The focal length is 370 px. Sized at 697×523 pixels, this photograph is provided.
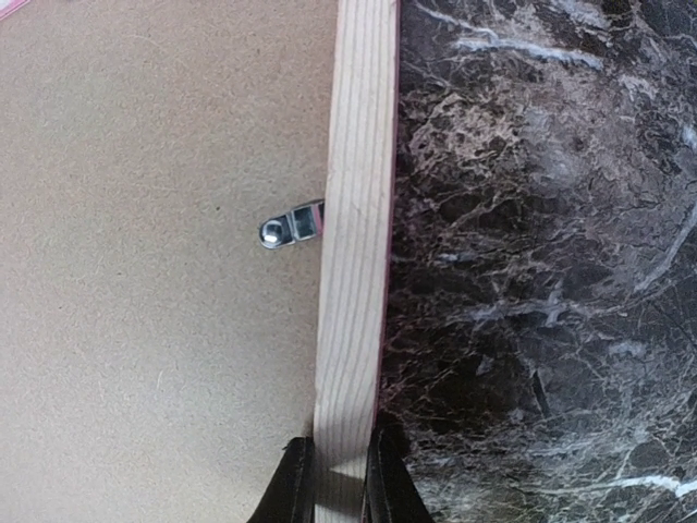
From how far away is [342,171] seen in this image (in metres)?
0.09

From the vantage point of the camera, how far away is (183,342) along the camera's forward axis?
0.10 meters

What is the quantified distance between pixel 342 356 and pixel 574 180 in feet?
0.26

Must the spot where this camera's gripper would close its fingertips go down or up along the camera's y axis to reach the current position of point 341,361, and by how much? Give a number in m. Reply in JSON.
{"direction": "up", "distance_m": 0.028}

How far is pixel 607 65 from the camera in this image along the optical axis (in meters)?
0.08

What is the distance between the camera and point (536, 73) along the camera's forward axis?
88 millimetres

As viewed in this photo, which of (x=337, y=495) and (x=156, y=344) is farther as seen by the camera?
(x=156, y=344)

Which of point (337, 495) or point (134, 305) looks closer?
point (337, 495)

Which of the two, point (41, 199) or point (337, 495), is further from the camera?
point (41, 199)

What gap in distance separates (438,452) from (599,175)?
95 mm

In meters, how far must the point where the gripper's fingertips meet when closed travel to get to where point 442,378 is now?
0.04

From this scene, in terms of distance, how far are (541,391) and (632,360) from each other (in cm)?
3.3

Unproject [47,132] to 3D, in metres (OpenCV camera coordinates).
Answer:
(-0.112, -0.050, 0.107)

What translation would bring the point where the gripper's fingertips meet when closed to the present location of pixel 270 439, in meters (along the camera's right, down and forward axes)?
(-0.021, 0.001, 0.009)

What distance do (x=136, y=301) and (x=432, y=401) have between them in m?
0.10

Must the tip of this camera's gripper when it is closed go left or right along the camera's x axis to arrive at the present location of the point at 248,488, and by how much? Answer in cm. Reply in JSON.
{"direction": "left", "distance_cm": 3.0}

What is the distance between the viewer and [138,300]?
105 millimetres

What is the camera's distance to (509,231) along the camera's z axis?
3.70 inches

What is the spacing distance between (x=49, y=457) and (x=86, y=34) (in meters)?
0.18

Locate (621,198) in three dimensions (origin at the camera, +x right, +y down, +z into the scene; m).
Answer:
(0.082, -0.018, 0.086)

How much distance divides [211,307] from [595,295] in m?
0.11

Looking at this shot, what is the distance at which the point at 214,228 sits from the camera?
0.10 m

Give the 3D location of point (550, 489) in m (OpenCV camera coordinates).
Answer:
(0.071, 0.077, 0.096)

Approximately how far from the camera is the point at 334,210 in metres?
0.09

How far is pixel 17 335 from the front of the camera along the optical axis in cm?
11.6
